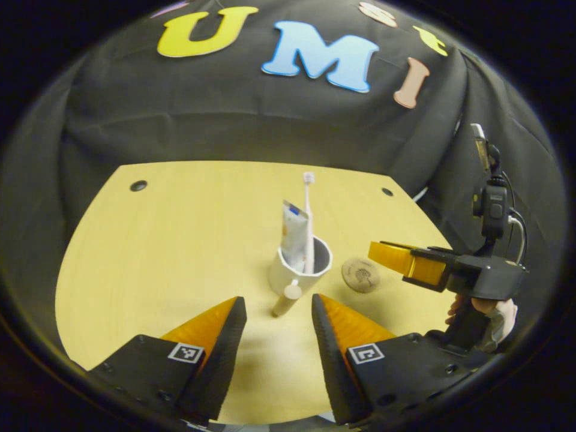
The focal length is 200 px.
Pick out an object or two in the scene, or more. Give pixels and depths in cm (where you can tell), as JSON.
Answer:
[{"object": "white cup", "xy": [296, 277]}, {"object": "wooden desktop", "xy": [185, 240], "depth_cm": 40.4}, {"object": "white toothbrush", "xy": [308, 216]}, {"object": "round brown coaster", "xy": [361, 275], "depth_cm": 41.8}]

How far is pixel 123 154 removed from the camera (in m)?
0.55

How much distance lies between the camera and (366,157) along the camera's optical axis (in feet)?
2.67

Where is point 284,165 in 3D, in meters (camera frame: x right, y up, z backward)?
(-0.016, 0.243, -0.793)

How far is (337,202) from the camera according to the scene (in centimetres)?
64.3

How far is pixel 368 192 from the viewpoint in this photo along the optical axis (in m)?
0.75

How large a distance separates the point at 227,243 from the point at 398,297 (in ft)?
1.46

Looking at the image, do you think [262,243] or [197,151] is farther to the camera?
[197,151]

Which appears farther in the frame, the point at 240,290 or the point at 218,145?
the point at 218,145

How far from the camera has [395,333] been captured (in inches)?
11.68

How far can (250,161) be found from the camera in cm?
75.5

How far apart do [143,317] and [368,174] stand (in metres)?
1.06

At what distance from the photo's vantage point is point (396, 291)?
391 millimetres

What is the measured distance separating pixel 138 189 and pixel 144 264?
348 mm

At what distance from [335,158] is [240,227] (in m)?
0.56

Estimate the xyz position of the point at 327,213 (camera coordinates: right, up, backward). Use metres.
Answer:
(0.123, 0.008, -0.583)

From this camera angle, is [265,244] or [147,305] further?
[265,244]

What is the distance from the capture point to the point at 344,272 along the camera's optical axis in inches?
16.44
